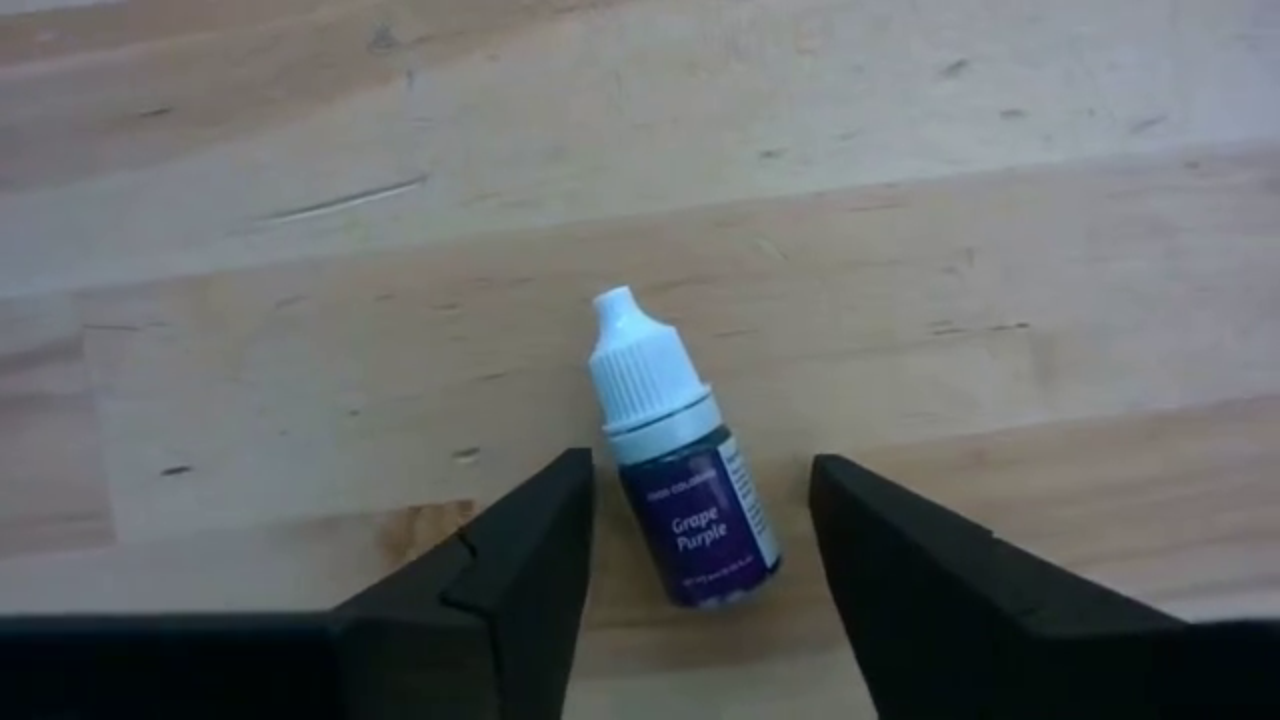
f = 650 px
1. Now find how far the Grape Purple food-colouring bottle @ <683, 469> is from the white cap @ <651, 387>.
12 mm
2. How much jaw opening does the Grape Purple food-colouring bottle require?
16 mm
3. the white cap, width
14 mm
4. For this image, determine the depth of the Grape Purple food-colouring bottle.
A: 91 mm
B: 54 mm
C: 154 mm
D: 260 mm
A
